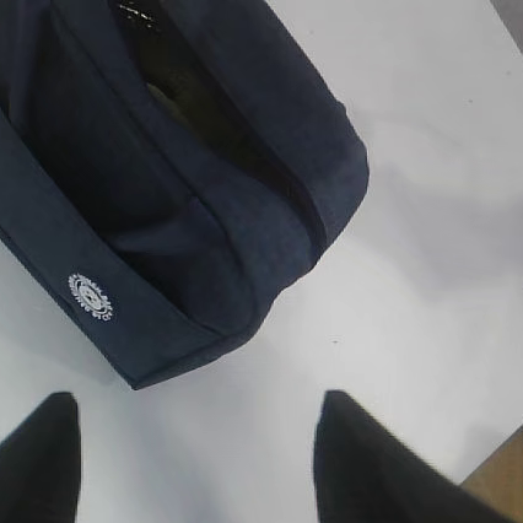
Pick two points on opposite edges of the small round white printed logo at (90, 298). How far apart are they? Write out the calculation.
Physical size ~ 3.4 cm
Opposite edges: (70, 275), (110, 319)
Size in pixels = sqrt((110 - 70)**2 + (319 - 275)**2) = 59 px
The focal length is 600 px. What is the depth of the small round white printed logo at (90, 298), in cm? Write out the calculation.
Distance = focal length * physical size / size in pixels = 600 * 3.4 / 59 = 34.6 cm
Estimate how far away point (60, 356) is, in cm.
40.5
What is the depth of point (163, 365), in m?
0.364
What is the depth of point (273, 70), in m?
0.302
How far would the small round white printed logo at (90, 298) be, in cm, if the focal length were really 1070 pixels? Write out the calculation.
Distance = focal length * physical size / size in pixels = 1070 * 3.4 / 59 = 61.7 cm
